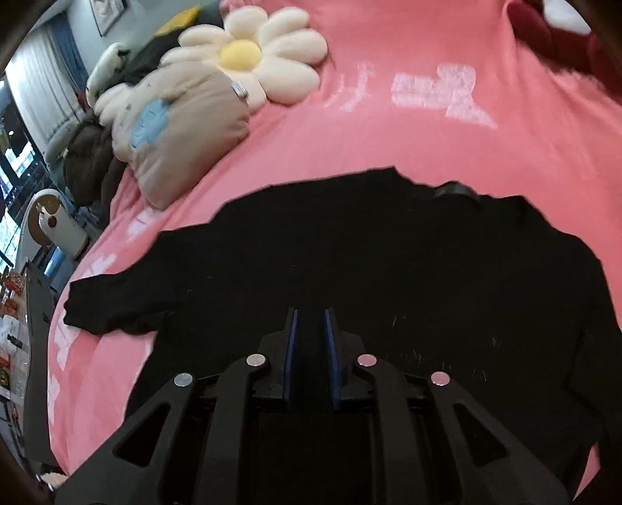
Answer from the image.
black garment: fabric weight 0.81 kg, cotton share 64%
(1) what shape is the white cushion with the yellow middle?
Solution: it's shaped like a flower with rounded petals.
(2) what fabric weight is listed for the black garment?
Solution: its fabric weight is listed as 0.81 kg.
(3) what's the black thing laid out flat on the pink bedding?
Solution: it's a long-sleeved shirt.
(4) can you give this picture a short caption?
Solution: long-sleeved top spread on a bed
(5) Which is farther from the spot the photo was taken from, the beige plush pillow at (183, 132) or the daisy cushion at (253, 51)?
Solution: the daisy cushion
